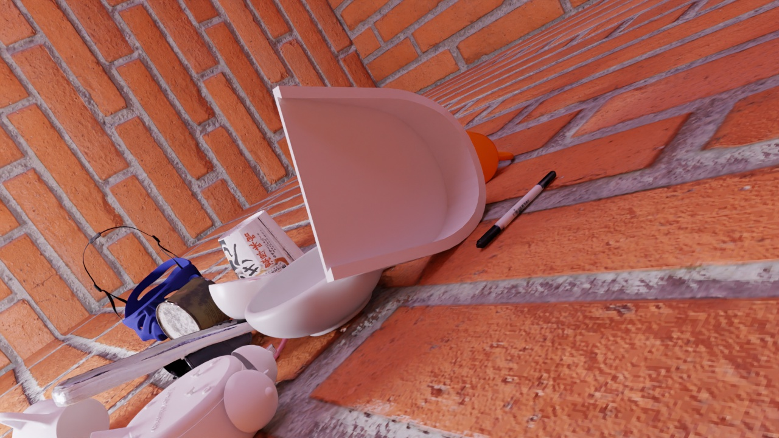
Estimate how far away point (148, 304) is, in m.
0.909
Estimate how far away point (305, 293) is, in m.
0.598
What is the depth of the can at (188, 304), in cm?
87.8
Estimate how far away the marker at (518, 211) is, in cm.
61.2
